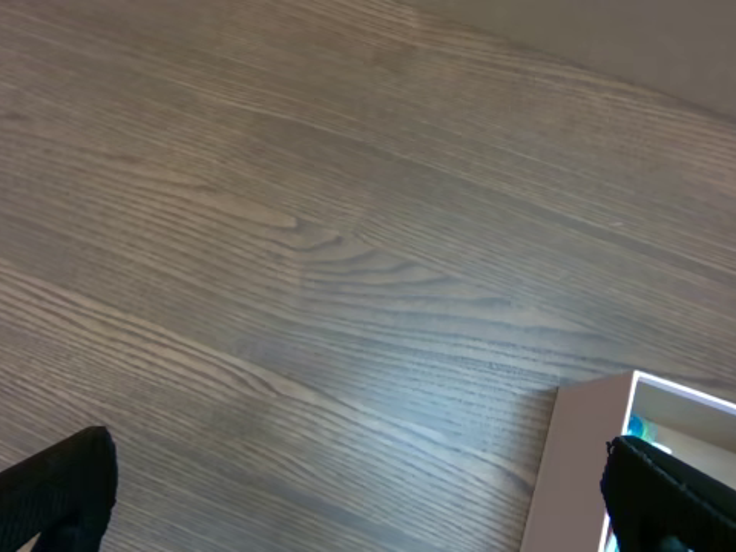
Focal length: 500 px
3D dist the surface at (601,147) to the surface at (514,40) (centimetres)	13.6
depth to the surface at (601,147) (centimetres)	45.6
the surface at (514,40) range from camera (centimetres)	48.5
